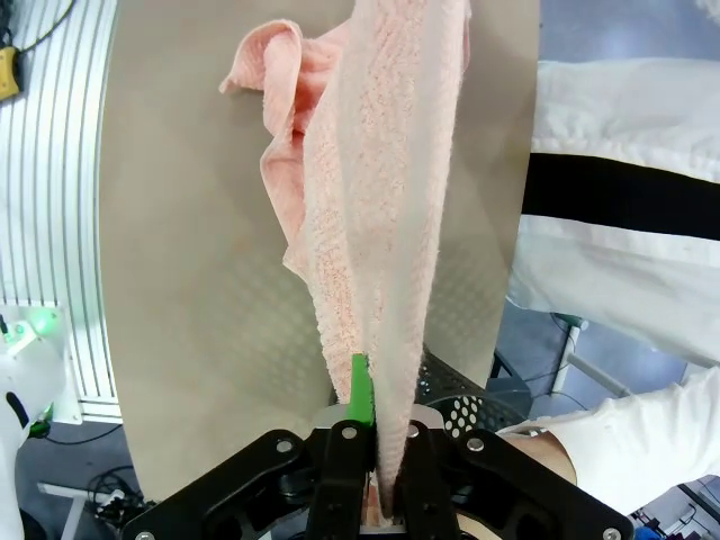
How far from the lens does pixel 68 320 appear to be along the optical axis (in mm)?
576

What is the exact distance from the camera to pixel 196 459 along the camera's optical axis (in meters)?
0.56

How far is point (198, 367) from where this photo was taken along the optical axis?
0.52 meters

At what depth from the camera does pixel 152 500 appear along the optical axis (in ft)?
1.85

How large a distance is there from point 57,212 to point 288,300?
0.42 meters

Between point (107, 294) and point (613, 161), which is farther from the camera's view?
point (107, 294)

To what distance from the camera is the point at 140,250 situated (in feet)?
1.51

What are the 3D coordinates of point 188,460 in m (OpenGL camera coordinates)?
(-0.275, -0.293, -0.560)

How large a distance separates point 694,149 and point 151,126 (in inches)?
24.83

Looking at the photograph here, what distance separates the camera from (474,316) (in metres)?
0.62

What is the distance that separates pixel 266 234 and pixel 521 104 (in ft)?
1.37

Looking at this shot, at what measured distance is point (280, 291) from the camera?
1.729ft

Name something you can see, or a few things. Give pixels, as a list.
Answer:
- towel (383,259)

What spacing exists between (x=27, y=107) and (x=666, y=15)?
9.666 ft

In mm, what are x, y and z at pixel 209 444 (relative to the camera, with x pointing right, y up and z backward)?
(-235, -261, -562)

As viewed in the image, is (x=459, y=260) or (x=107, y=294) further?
(x=459, y=260)

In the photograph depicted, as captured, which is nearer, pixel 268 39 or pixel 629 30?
pixel 268 39

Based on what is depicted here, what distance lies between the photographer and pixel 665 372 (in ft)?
7.61
